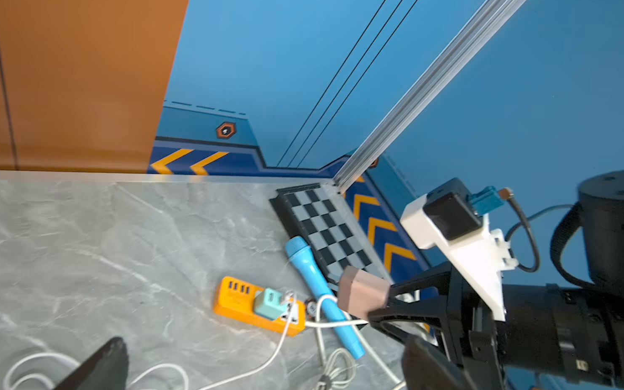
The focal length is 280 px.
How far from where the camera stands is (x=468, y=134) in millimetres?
708

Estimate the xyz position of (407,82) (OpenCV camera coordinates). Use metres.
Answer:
(0.227, -0.260, 0.735)

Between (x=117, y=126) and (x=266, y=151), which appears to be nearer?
(x=117, y=126)

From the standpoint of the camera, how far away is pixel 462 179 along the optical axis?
0.72 m

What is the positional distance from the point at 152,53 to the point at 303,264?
43.2 cm

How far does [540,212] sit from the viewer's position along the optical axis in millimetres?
614

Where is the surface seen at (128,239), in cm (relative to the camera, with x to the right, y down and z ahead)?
(-30.0, 6.8, 42.2)

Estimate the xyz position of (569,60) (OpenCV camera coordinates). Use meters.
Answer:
(0.462, -0.230, 0.595)

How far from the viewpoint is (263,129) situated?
0.61 meters

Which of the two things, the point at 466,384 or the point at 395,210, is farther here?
the point at 395,210

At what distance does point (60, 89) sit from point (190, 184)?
26.6 cm

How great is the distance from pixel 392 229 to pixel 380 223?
0.04m

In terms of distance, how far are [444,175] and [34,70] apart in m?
0.81

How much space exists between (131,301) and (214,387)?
0.16 m

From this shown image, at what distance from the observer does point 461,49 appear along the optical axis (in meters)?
0.69

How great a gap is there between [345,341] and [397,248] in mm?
354

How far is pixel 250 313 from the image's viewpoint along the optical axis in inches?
17.52

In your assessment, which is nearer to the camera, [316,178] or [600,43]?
[600,43]

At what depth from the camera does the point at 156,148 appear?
504 millimetres

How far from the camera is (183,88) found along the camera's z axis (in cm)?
44.3

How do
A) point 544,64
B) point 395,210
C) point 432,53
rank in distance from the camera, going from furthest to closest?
point 395,210
point 432,53
point 544,64

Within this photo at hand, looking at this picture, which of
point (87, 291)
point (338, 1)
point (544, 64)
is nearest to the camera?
point (87, 291)

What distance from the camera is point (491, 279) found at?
22.9 cm
